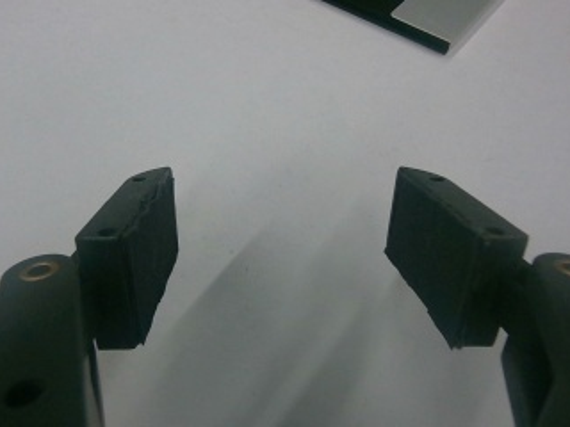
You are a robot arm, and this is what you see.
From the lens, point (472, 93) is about 15.7 centimetres away.
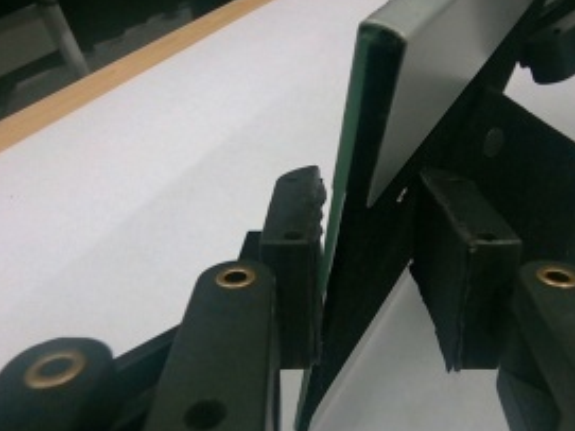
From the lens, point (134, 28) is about 191.3 centimetres away.
